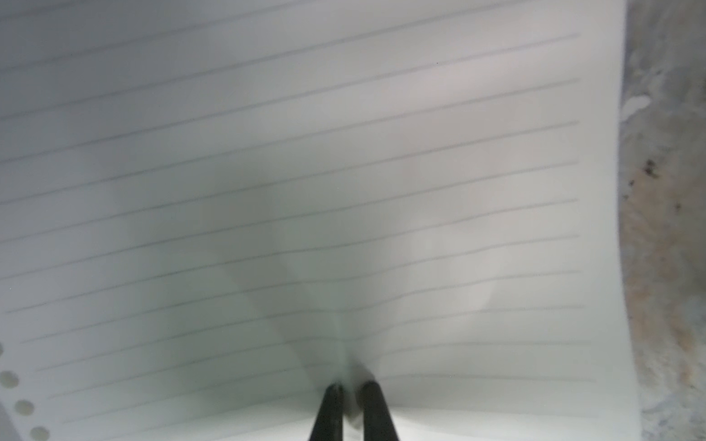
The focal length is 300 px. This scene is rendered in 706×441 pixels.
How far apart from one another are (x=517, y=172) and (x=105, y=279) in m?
0.109

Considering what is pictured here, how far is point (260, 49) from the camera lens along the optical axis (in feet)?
0.220

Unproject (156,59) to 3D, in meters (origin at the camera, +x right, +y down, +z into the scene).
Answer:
(-0.044, -0.034, 0.068)

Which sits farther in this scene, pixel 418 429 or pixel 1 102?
pixel 418 429

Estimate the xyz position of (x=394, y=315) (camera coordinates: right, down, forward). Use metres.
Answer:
(0.012, 0.025, 0.086)

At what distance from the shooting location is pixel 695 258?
7.9 cm

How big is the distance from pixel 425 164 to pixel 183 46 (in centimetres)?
6.0

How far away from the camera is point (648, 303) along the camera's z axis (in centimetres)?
8.3

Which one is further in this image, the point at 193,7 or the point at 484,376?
the point at 484,376

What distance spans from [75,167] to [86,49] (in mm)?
25

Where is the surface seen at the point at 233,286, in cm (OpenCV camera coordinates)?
(-3.3, 1.7, 8.4)

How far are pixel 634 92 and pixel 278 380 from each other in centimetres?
11.6

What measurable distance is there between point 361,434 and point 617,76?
11.3cm

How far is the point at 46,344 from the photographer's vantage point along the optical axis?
8.5cm

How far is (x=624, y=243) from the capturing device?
79 mm

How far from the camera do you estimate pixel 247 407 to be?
0.092 meters

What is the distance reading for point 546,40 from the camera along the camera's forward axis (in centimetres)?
6.6

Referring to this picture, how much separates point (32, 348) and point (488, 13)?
141 millimetres

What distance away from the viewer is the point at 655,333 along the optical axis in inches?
3.35

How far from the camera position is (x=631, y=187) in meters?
0.076
